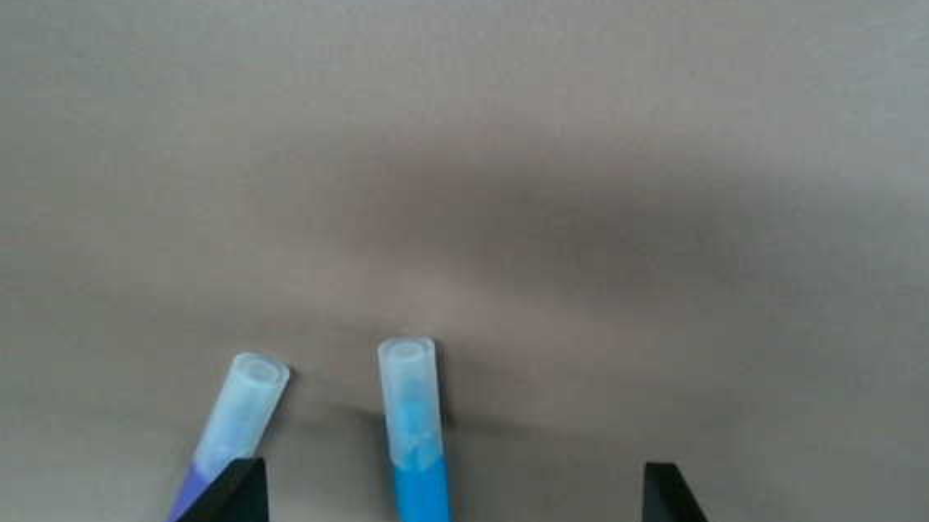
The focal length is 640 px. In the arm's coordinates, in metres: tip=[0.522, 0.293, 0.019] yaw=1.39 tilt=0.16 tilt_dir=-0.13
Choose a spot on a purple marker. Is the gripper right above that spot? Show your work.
Purple marker: at (233, 417)
Spot straight below the gripper: (466, 426)
Gap right in the image ~ -0.064 m
Gap up in the image ~ 0.010 m
Image right, in the arm's axes = (cos(yaw), sin(yaw)) = (cos(1.39), sin(1.39)) = (0.180, 0.984)
Image up, in the arm's axes = (-sin(yaw), cos(yaw)) = (-0.984, 0.180)
Move = gap right * image right + gap up * image up = -0.064 * (0.180, 0.984) + 0.010 * (-0.984, 0.180) = (-0.021, -0.061) m
New position = tip + move = (0.522, 0.293) + (-0.021, -0.061) = (0.501, 0.232) m
Length of the move = sqrt((-0.021)**2 + (-0.061)**2) = 0.065 m
Lined up (within 0.02 m)? 0.065 >= 0.02, so no
